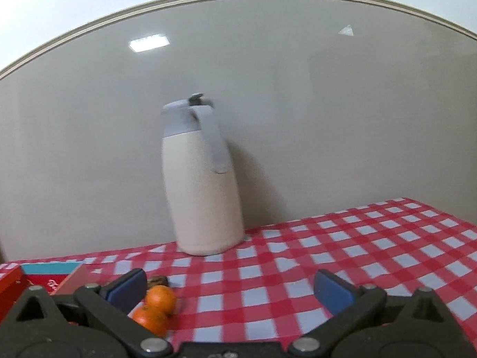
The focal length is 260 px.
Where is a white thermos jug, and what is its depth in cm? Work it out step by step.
Position in the image: (198, 171)
Edges: (180, 100), (216, 253)
Size in the image = sqrt((216 - 180)^2 + (253 - 100)^2) = 157 px
Physical size: about 26.0 cm
Depth = focal length * physical size / size in the image = 260 * 26.0 / 157 = 43.1 cm
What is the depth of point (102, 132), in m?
0.509
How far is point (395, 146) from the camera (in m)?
0.544
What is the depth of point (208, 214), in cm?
42.2
